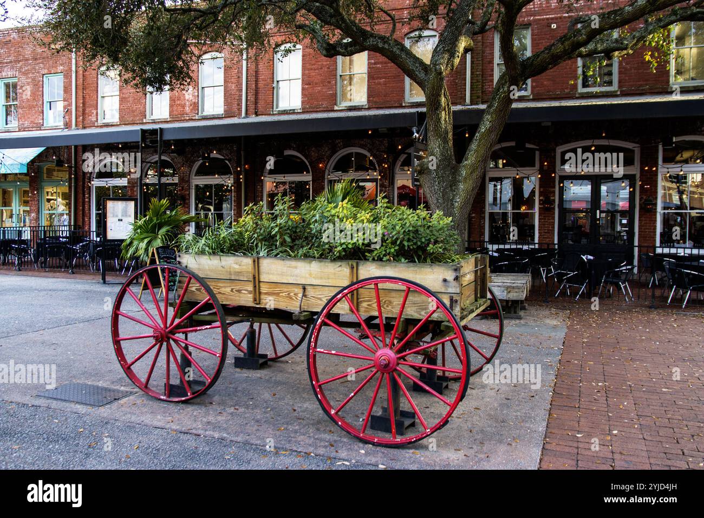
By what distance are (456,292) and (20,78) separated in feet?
73.2

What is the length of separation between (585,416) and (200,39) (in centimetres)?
1132

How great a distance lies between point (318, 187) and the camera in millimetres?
16391

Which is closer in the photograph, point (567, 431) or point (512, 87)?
point (567, 431)

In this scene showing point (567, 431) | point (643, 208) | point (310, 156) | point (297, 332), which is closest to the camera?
point (567, 431)

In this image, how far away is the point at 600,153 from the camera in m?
14.1

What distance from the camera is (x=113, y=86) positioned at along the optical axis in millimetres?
18875

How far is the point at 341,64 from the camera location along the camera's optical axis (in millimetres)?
16219

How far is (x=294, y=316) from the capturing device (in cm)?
445

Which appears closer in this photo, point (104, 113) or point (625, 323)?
point (625, 323)

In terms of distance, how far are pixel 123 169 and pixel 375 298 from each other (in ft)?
56.8

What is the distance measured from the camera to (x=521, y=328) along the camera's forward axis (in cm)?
841

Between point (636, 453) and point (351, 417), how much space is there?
219 centimetres

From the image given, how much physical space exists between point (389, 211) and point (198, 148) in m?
14.8

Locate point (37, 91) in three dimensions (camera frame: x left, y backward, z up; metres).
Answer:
(11.86, -19.92, 6.30)

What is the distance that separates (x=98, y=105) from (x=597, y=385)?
63.0 feet

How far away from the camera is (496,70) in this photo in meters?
14.7

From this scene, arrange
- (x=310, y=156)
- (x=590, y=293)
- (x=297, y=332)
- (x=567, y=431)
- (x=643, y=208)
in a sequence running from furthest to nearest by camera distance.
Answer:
(x=310, y=156) → (x=643, y=208) → (x=590, y=293) → (x=297, y=332) → (x=567, y=431)

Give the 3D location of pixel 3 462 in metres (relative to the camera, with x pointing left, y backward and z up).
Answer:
(2.34, -3.55, -1.37)

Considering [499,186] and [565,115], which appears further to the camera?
[499,186]

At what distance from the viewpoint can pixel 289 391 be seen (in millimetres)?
5180

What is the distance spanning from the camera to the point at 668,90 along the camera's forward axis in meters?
13.5

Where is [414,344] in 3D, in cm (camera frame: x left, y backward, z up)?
(-52, -439, -71)
